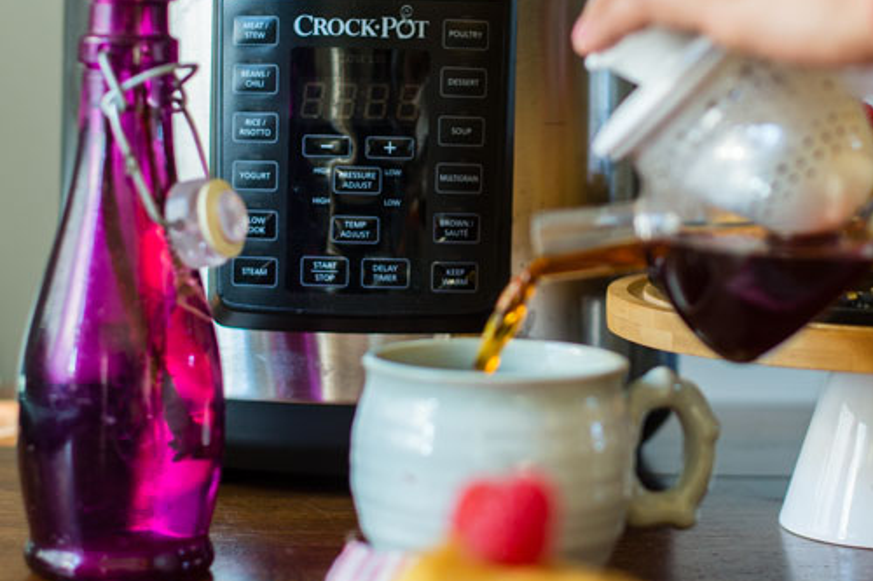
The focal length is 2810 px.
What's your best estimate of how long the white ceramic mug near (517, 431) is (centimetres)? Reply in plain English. In the real world, the longest dimension of the white ceramic mug near (517, 431) is about 12.7 cm.
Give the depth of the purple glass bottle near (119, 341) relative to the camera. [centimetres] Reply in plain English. The purple glass bottle near (119, 341) sits 105.2 cm from the camera.
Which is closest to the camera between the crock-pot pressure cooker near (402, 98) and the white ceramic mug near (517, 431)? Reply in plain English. Measured from the camera, the closer of the crock-pot pressure cooker near (402, 98) and the white ceramic mug near (517, 431) is the white ceramic mug.
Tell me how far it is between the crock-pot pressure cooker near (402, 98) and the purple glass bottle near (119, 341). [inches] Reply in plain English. From the crock-pot pressure cooker near (402, 98) to the purple glass bottle near (119, 341) it is 10.7 in.
